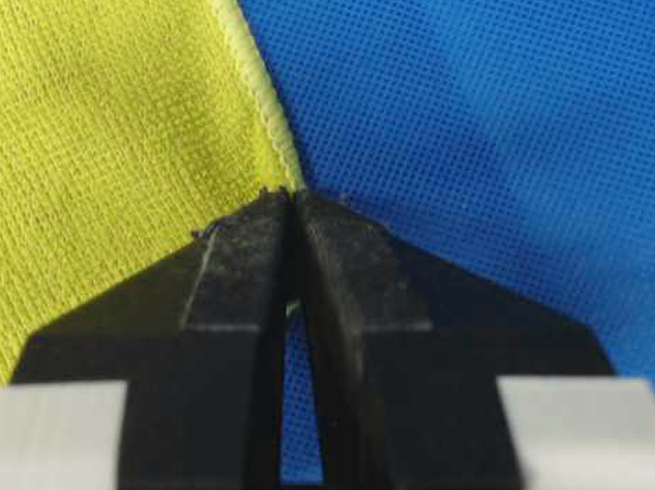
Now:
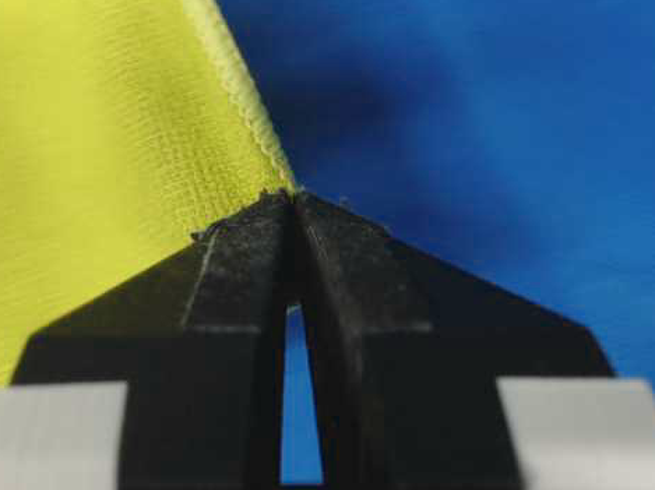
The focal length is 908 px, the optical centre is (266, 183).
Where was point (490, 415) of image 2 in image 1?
on the gripper
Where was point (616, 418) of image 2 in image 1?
on the gripper
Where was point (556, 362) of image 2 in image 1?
on the gripper
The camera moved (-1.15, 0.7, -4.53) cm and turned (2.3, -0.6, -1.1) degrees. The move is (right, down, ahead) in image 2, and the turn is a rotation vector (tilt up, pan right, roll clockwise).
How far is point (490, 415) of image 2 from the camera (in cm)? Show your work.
In image 1: it moves with the camera, so can't triangulate
Depth ≈ 7.3 cm
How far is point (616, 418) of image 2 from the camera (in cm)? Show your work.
In image 1: it moves with the camera, so can't triangulate
Depth ≈ 7.2 cm
